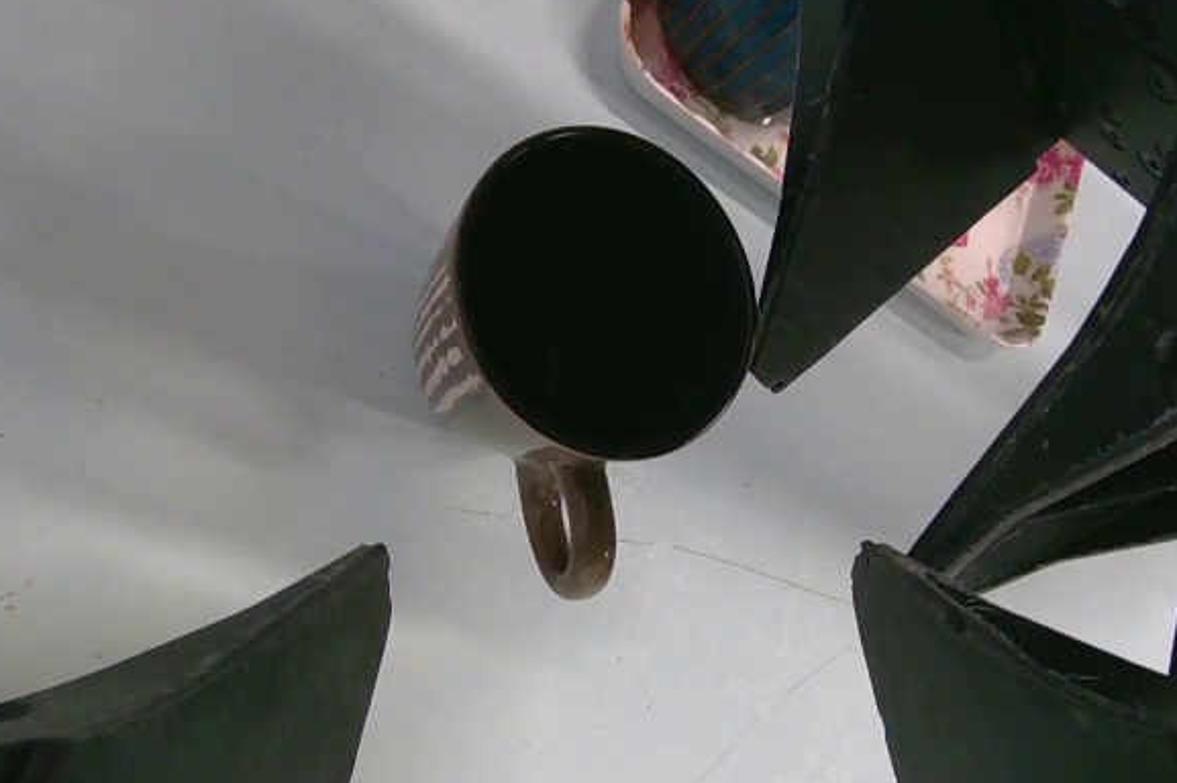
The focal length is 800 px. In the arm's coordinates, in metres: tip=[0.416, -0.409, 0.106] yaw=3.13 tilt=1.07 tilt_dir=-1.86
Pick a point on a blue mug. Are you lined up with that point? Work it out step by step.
Blue mug: at (731, 23)
Going straight down, the gripper lands at: (568, 561)
Offset right in the picture ≈ 0.064 m
Offset up in the picture ≈ 0.165 m
Picture right, in the arm's axes = (cos(yaw), sin(yaw)) = (cos(3.13), sin(3.13)) = (-1.000, 0.012)
Picture up, in the arm's axes = (-sin(yaw), cos(yaw)) = (-0.012, -1.000)
Move = offset right × picture right + offset up × picture up = 0.064 × (-1.000, 0.012) + 0.165 × (-0.012, -1.000) = (-0.066, -0.164) m
Goal = tip + move = (0.416, -0.409) + (-0.066, -0.164) = (0.350, -0.573) m
Distance to move = √((-0.066)² + (-0.164)²) = 0.177 m
Lined up (within 0.02 m)? 0.177 ≥ 0.02, so no
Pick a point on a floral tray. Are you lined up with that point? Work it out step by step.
Floral tray: at (994, 282)
Going straight down, the gripper lands at: (568, 561)
Offset right in the picture ≈ 0.219 m
Offset up in the picture ≈ 0.117 m
Picture right, in the arm's axes = (cos(yaw), sin(yaw)) = (cos(3.13), sin(3.13)) = (-1.000, 0.012)
Picture up, in the arm's axes = (-sin(yaw), cos(yaw)) = (-0.012, -1.000)
Move = offset right × picture right + offset up × picture up = 0.219 × (-1.000, 0.012) + 0.117 × (-0.012, -1.000) = (-0.220, -0.114) m
Goal = tip + move = (0.416, -0.409) + (-0.220, -0.114) = (0.196, -0.523) m
Distance to move = √((-0.220)² + (-0.114)²) = 0.248 m
Lined up (within 0.02 m)? 0.248 ≥ 0.02, so no
